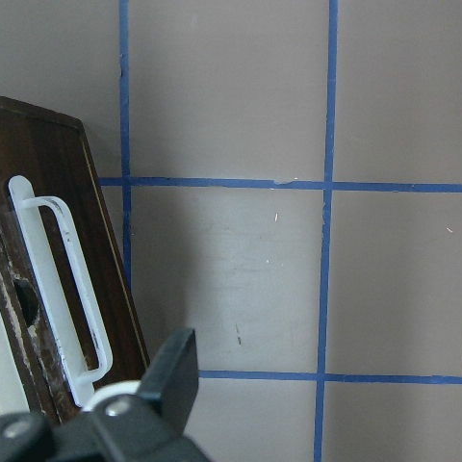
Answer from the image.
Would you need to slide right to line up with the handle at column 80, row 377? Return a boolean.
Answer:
false
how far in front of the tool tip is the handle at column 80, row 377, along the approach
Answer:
about 193 mm
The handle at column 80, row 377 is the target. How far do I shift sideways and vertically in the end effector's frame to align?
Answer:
200 mm left / 130 mm down
